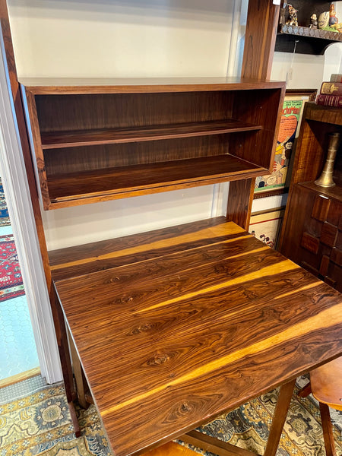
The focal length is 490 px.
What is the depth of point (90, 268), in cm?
157.1
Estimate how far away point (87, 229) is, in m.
1.70
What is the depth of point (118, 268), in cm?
157.7
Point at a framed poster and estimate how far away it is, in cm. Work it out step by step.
Location: (283, 146)
Edge pixels: (268, 195), (299, 93)
Span in pixels = √((299 − 268)² + (195 − 93)²) = 107 px
Physical span ≈ 46.0 cm
Depth = focal length × physical span / span in pixels = 490 × 46.0 / 107 = 210.7 cm
